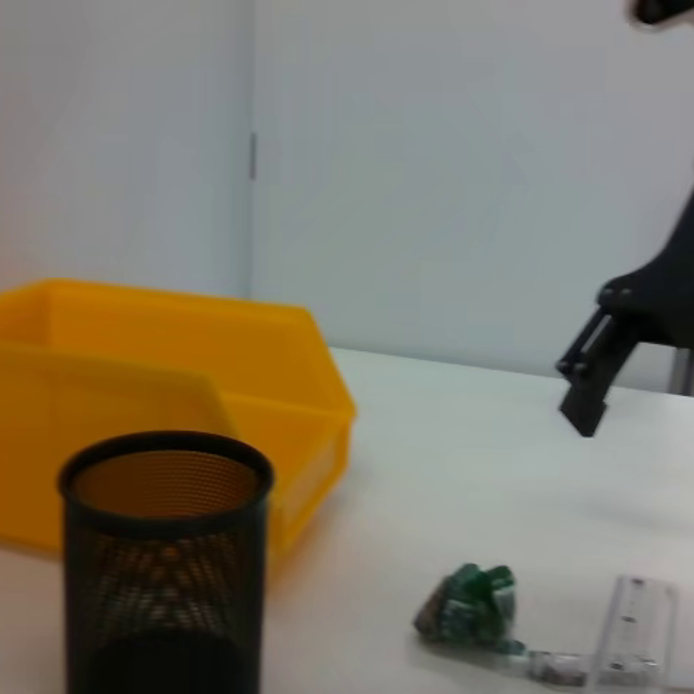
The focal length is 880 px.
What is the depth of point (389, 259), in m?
0.842
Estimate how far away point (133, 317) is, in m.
0.558
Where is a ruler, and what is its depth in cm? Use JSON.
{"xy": [629, 652], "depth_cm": 39.9}
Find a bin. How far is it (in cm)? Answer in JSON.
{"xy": [110, 392], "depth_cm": 42.5}
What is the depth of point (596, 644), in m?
0.413
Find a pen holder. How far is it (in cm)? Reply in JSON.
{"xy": [168, 580], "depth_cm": 31.0}
